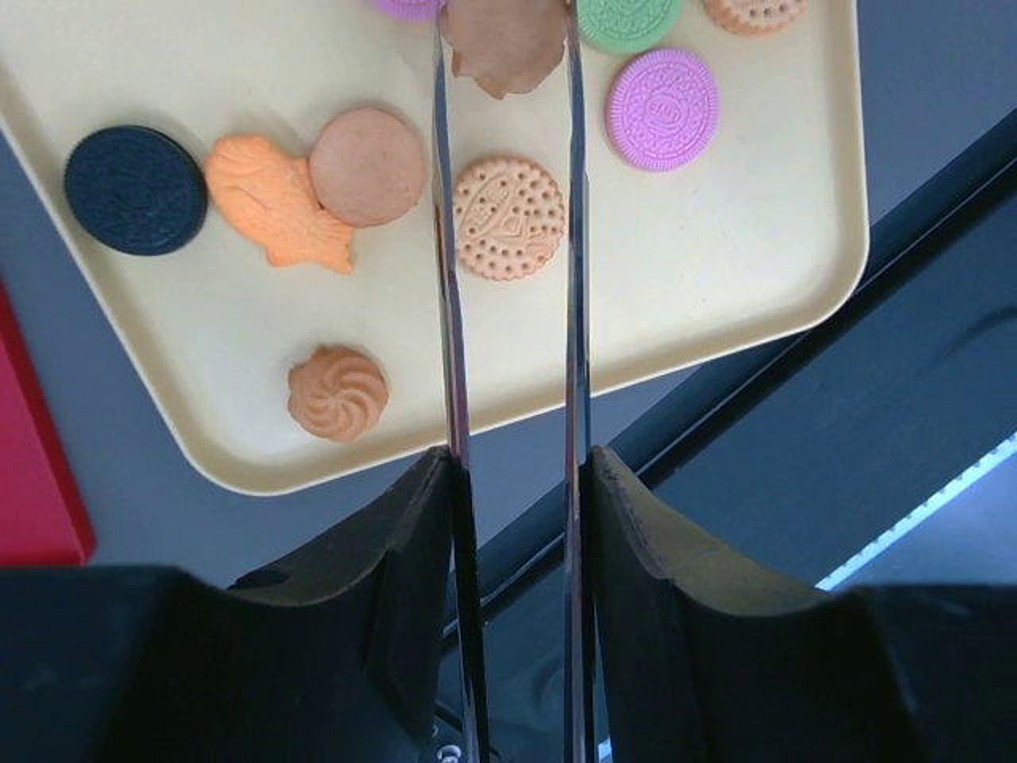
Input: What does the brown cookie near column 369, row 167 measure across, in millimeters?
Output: 43 millimeters
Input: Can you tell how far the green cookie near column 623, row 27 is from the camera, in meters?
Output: 0.228 meters
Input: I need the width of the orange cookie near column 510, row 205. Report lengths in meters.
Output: 0.043 meters
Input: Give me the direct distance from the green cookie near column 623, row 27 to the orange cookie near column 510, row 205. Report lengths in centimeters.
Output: 7.6 centimeters
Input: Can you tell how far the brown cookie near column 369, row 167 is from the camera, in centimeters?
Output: 23.1 centimeters
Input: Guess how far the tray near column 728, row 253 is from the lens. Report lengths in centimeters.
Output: 27.2 centimeters
